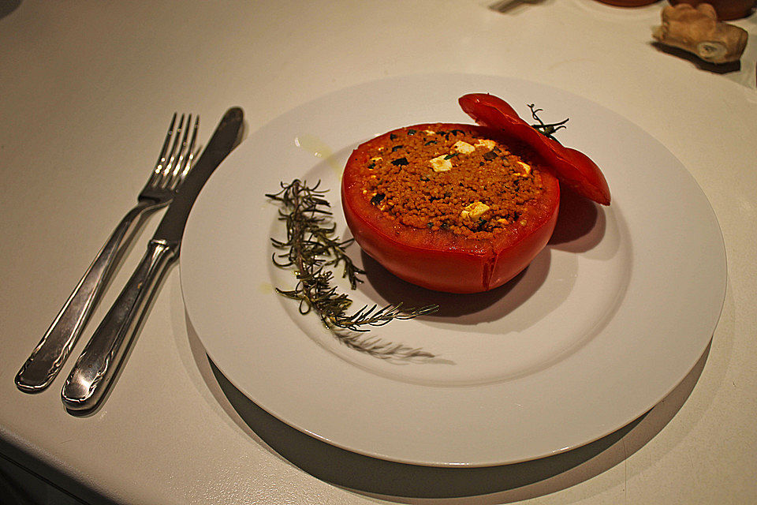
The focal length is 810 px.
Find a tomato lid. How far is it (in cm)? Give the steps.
Location: (542, 144)
Endpoints: (464, 95), (609, 196)
Span in pixels = √((609 - 464)² + (196 - 95)²) = 177 px
True span ≈ 8.8 cm
Distance from the camera = focal length · true span / span in pixels = 810 · 8.8 / 177 = 40.3 cm
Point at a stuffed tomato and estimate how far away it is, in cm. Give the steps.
Location: (449, 205)
Endpoints: (341, 189), (556, 219)
Span in pixels = √((556 - 341)² + (219 - 189)²) = 217 px
True span ≈ 10.5 cm
Distance from the camera = focal length · true span / span in pixels = 810 · 10.5 / 217 = 39.2 cm
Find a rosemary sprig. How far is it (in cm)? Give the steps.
Location: (319, 275)
Endpoints: (277, 193), (389, 357)
Span in pixels = √((389 - 277)² + (357 - 193)²) = 199 px
True span ≈ 10.4 cm
Distance from the camera = focal length · true span / span in pixels = 810 · 10.4 / 199 = 42.3 cm
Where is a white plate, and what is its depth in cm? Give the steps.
Location: (480, 342)
Endpoints: (184, 283), (721, 299)
Span in pixels = √((721 - 184)² + (299 - 283)²) = 537 px
True span ≈ 25.8 cm
Distance from the camera = focal length · true span / span in pixels = 810 · 25.8 / 537 = 38.9 cm
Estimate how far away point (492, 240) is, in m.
0.380
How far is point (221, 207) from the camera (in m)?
0.436
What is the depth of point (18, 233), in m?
0.482
